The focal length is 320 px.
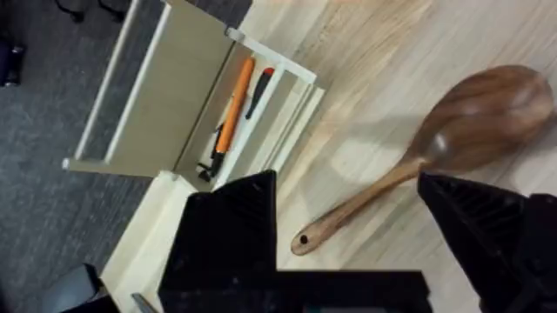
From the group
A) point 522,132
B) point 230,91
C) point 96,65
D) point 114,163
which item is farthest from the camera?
point 96,65

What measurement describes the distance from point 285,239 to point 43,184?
256.3 centimetres

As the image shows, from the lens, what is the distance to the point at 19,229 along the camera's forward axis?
2.48 meters

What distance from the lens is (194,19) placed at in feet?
1.00

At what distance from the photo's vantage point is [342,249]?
323 mm

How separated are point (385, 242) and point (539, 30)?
0.21 meters

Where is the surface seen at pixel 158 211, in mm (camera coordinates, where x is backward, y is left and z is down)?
(-473, 174, 78)

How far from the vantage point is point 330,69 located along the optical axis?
1.077 feet

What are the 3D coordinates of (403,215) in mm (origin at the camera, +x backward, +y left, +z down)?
(-293, -118, 51)

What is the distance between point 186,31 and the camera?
30.7 centimetres

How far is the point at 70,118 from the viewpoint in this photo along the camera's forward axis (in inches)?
81.59

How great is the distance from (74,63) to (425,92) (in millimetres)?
2329

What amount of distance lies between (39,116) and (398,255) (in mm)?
2721

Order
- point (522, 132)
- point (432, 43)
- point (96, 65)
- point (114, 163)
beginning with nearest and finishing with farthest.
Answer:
point (522, 132) < point (432, 43) < point (114, 163) < point (96, 65)

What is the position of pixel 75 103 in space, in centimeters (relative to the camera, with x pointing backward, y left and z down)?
(-204.6, 129.5, -36.6)

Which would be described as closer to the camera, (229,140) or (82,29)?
(229,140)

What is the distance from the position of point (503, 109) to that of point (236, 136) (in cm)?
26.3

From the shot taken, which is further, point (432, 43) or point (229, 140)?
point (229, 140)

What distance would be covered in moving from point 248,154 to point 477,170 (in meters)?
0.22

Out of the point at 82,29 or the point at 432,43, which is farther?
the point at 82,29

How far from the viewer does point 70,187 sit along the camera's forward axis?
83.27 inches

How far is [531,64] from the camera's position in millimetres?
246

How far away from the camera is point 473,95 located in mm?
252
